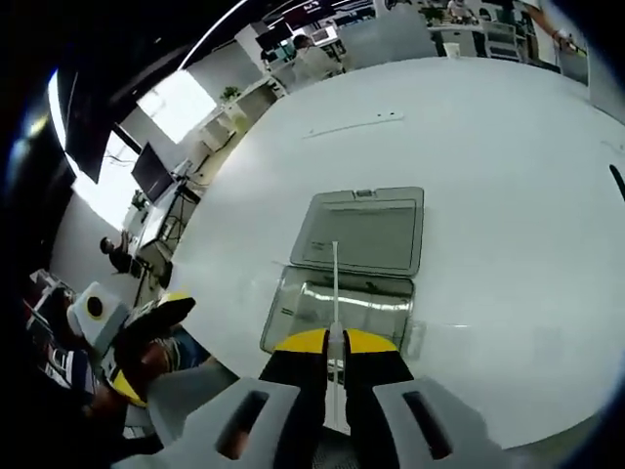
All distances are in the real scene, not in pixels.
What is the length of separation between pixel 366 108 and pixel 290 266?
1.550 ft

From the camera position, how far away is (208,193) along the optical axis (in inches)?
27.35

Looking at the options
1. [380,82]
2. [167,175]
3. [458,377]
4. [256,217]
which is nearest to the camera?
[458,377]

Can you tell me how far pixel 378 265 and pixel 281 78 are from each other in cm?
240.0

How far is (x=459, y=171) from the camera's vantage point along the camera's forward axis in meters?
0.265

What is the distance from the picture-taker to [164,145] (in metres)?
2.986

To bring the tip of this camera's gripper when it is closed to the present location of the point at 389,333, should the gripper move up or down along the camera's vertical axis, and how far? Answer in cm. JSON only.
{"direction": "down", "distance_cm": 5.2}

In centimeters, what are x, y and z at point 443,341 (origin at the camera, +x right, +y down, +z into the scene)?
(12.3, 11.0, 17.7)

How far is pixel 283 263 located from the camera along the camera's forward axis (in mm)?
334

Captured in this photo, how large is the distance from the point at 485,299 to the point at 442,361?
0.271 ft

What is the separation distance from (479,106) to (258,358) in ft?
2.223

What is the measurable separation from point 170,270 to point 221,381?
1.601 feet

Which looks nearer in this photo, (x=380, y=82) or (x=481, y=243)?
(x=481, y=243)

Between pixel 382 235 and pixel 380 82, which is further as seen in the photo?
pixel 380 82

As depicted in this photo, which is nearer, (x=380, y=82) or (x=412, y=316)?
(x=412, y=316)

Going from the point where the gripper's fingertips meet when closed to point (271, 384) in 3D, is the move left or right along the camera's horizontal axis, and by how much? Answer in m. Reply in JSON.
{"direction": "left", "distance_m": 0.031}

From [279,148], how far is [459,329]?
62.1cm

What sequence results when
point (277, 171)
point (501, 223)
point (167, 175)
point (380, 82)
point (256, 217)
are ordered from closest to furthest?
point (501, 223)
point (256, 217)
point (277, 171)
point (380, 82)
point (167, 175)

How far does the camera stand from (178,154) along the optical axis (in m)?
3.300

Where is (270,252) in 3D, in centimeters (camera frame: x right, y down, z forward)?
(-10.7, 2.5, 36.1)

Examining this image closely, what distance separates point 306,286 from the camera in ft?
0.943

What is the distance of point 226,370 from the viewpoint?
27.7cm

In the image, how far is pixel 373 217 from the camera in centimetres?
27.3

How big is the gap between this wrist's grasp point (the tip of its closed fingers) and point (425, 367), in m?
0.130

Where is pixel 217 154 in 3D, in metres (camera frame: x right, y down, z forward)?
(-2.396, -1.792, 3.677)

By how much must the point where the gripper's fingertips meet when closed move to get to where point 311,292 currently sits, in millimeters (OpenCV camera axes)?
(-37, 20, 153)

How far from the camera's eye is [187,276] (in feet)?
1.567
